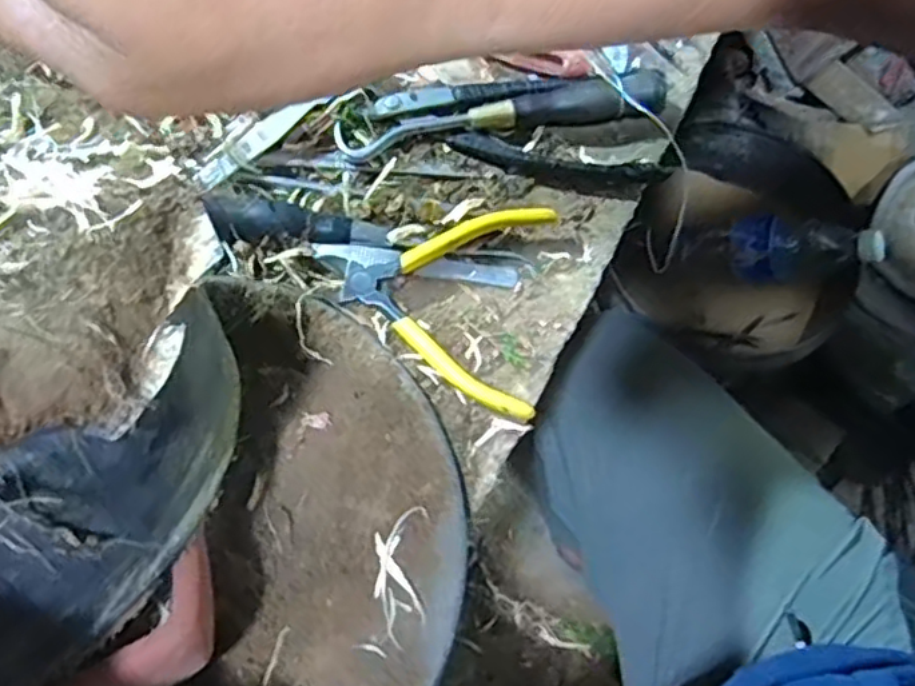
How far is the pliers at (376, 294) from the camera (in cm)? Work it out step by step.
Edge pixels: (313, 247), (529, 422)
Actual size parallel to the image plane ≈ 13.8 cm
Apparent size = sqrt((529 - 313)^2 + (422 - 247)^2) = 278 px
Focal length ≈ 790 px
Distance from the camera = focal length * actual size / apparent size = 790 * 13.8 / 278 = 39.2 cm
